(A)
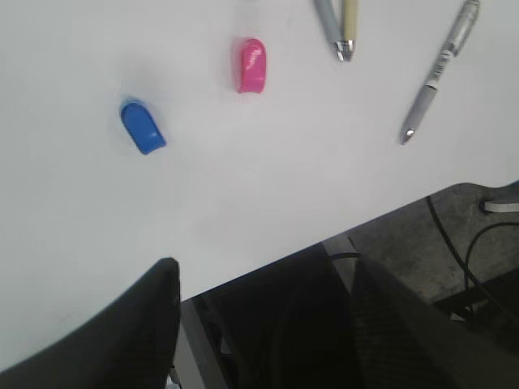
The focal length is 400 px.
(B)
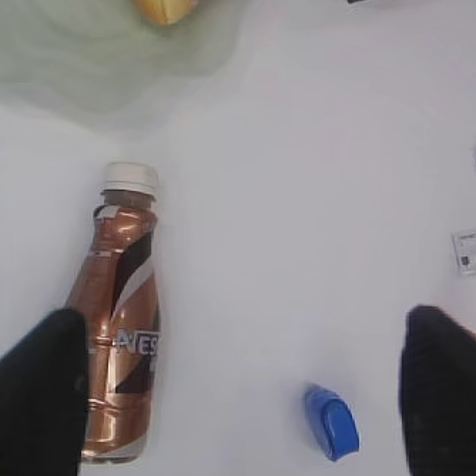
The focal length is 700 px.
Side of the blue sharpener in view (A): left.
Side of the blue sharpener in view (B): right.
